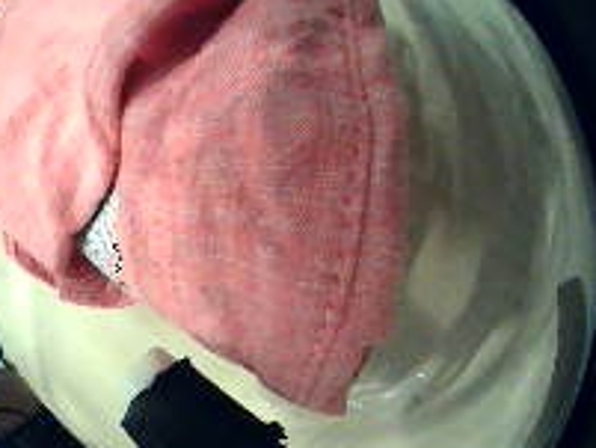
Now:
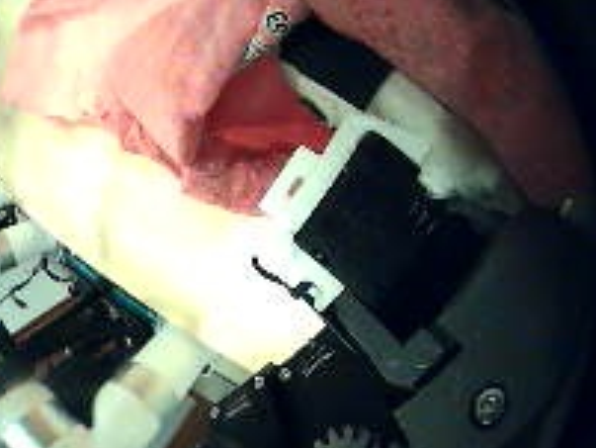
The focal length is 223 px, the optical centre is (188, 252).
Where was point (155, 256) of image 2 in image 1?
[96, 436]
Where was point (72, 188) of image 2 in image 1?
[10, 327]
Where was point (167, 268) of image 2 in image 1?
out of view
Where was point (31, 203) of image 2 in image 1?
out of view
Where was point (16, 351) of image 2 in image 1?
out of view
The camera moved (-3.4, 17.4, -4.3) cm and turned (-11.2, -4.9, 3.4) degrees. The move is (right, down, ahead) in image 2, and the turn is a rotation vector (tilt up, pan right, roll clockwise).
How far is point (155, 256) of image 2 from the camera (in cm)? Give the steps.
In image 1: (96, 436)
Lens distortion: too large to triangulate
Depth by eye ~ 29.6 cm
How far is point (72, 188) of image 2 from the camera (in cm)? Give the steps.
In image 1: (10, 327)
Lens distortion: too large to triangulate
Depth by eye ~ 33.7 cm
